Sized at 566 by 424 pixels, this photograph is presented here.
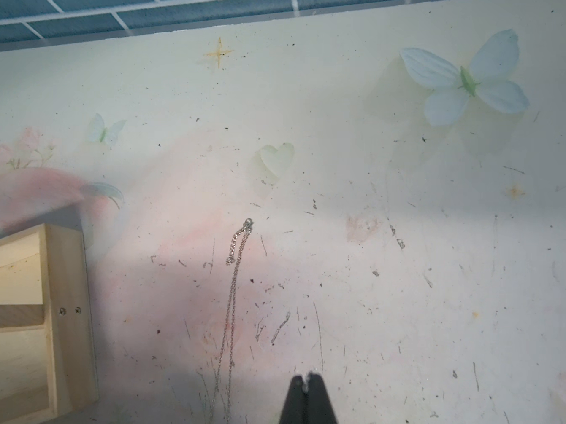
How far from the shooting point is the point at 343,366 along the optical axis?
227 mm

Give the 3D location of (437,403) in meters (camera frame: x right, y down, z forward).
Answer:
(0.121, 0.139, 0.208)

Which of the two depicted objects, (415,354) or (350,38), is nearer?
(415,354)

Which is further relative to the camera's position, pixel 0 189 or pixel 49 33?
pixel 49 33

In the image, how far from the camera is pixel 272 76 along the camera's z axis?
309mm

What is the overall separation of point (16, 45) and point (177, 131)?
0.271m

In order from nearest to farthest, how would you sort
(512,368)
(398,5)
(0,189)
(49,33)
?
(512,368) < (398,5) < (0,189) < (49,33)

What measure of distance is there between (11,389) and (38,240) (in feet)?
0.442

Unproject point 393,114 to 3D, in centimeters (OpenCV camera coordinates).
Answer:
(10.8, -8.8, 27.3)

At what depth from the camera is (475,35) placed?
0.911 feet

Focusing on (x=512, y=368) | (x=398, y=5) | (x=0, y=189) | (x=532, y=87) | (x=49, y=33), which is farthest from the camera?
(x=49, y=33)

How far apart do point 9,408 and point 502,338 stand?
43.7cm

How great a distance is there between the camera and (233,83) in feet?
1.035

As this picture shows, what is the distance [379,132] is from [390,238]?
9.6 cm

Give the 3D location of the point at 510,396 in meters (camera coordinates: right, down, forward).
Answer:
(0.174, 0.131, 0.200)

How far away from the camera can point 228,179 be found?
288 millimetres

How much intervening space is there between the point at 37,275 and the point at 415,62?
1.405 feet

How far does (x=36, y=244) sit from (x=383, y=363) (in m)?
0.323

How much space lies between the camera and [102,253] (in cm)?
29.4

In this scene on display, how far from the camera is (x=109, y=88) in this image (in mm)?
344

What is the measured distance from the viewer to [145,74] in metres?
0.339

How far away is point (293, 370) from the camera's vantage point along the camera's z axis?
0.766ft
